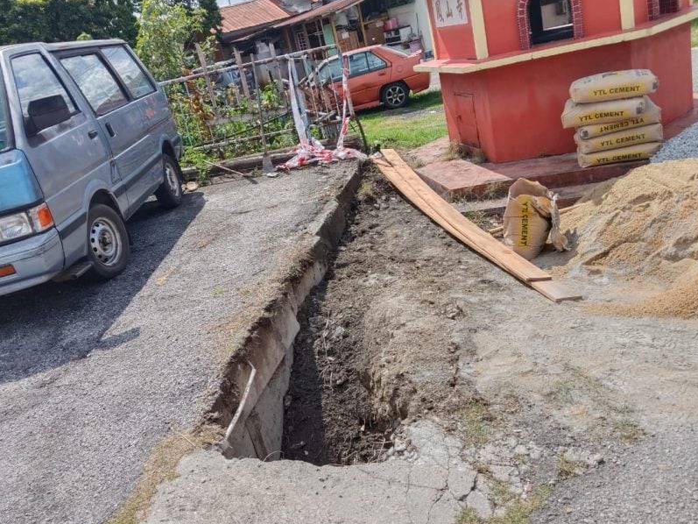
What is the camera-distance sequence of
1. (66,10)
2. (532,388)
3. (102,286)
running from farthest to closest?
1. (66,10)
2. (102,286)
3. (532,388)

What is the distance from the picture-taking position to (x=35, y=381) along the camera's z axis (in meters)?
4.53

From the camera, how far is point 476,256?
20.6 ft

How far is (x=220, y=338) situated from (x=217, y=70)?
648 cm

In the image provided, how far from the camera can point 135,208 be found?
6832mm

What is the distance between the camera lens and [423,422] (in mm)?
3667

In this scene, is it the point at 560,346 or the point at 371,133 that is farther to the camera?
the point at 371,133

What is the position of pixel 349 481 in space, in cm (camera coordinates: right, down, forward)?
(0, 108, 321)

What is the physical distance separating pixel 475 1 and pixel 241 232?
13.5 feet

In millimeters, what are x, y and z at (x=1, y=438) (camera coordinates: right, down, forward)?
(-2074, 1054, 3946)

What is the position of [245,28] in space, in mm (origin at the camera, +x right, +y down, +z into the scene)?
(-5069, -11454, 32566)

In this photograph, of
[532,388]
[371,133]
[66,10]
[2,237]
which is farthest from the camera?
[66,10]

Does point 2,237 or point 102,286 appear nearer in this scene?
point 2,237

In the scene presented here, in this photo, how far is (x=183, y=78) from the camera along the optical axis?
9691 mm

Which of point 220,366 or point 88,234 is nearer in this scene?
point 220,366

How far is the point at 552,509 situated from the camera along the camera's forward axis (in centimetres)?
287

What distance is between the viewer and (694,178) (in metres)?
5.84

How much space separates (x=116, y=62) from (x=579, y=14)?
213 inches

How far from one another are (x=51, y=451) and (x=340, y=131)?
729 centimetres

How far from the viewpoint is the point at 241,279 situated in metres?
5.62

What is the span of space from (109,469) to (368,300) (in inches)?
109

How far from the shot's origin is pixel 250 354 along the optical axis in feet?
14.8

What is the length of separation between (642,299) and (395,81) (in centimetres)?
1216
